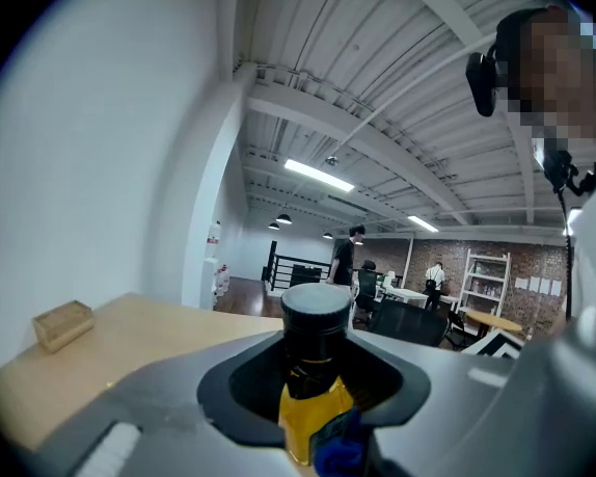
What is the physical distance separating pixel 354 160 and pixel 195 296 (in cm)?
306.0

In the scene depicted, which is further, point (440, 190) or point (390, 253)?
point (390, 253)

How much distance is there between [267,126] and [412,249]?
521.1 cm

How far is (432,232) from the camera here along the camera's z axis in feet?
12.708

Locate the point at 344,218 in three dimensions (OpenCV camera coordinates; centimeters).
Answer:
(142.3, -62.2, 470.8)

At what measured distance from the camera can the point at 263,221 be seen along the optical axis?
15.851 feet

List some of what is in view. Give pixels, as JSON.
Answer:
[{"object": "black cap", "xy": [317, 320]}, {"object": "yellow bottle", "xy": [314, 417]}]

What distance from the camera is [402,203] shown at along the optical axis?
11.853 ft

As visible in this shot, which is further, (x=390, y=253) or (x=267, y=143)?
(x=390, y=253)

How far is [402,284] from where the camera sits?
4339 millimetres

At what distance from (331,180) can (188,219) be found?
2.039 meters

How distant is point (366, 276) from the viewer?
2.674m

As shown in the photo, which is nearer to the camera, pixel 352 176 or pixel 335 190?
pixel 352 176

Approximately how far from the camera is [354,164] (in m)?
2.698

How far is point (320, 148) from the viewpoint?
8.198 ft

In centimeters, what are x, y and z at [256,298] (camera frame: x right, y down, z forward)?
(-89.0, 128.4, 317.0)

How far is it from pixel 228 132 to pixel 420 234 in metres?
5.514

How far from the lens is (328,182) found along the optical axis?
2.445 meters
